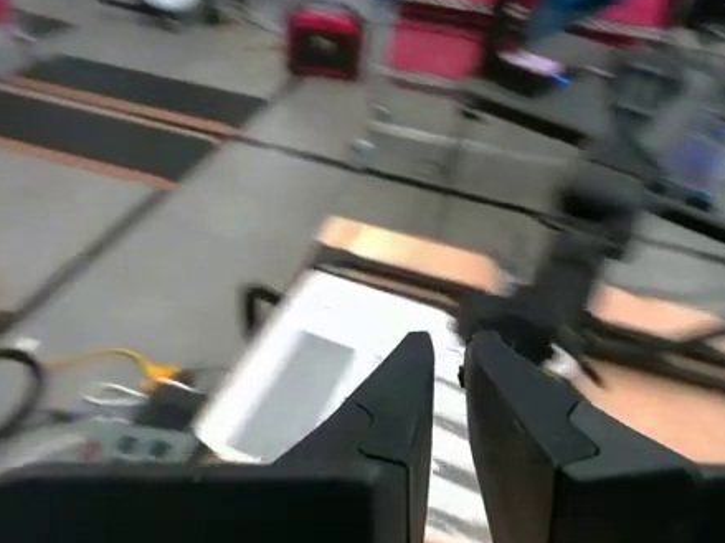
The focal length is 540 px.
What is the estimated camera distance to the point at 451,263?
91.5cm

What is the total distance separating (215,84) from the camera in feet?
11.409

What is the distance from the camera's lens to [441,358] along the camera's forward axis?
2.343ft

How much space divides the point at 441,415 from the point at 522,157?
2561mm

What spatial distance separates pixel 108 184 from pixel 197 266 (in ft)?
2.536

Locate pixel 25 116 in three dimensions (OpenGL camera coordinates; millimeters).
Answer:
(-1805, 836, -2973)

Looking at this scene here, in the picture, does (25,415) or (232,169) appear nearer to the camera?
(25,415)

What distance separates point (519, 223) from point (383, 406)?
2635 mm

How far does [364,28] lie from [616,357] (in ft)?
11.021

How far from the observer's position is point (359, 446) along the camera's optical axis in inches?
2.48

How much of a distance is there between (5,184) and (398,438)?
2.930 meters

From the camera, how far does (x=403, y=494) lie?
0.062 meters

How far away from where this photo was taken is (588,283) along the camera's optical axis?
44.3 cm

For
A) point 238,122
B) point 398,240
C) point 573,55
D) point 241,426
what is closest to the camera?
point 241,426

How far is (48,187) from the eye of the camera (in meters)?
2.494

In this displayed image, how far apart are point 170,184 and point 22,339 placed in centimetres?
103.5

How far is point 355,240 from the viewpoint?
94.5 centimetres

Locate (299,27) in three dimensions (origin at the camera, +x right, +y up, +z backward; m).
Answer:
(-0.416, 1.644, -3.613)

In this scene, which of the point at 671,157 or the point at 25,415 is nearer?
the point at 671,157

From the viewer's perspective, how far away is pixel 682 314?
83.8cm

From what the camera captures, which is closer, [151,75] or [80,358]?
[80,358]

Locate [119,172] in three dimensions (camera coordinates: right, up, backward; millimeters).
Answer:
(-1162, 477, -2644)

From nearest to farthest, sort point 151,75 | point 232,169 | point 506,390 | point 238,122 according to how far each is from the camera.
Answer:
1. point 506,390
2. point 232,169
3. point 238,122
4. point 151,75
